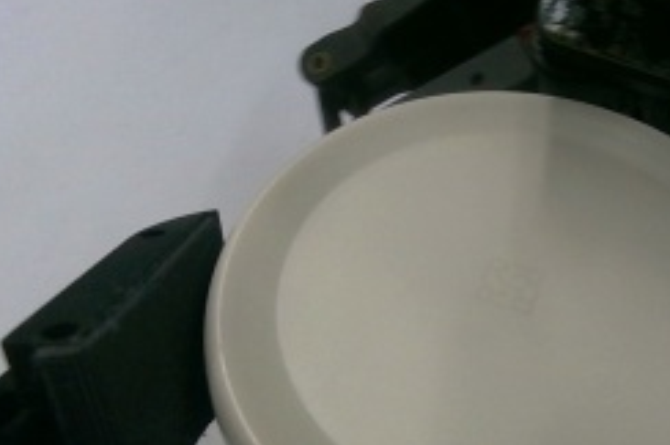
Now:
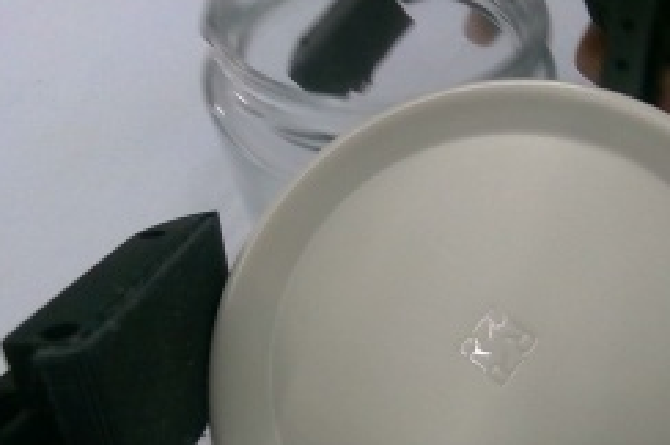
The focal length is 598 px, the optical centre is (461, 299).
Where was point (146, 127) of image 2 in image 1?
[6, 206]
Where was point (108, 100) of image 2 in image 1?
out of view
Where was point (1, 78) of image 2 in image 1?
out of view
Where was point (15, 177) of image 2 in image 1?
out of view
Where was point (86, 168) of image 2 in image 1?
out of view
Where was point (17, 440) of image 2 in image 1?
on the gripper
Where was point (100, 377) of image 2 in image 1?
on the gripper
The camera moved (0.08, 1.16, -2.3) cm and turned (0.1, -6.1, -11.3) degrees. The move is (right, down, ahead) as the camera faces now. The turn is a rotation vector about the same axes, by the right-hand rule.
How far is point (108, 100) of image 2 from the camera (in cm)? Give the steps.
Same point in image 1: out of view, so can't triangulate
Depth: about 31.5 cm
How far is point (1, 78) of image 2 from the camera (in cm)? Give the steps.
Same point in image 1: out of view, so can't triangulate
Depth: about 32.2 cm
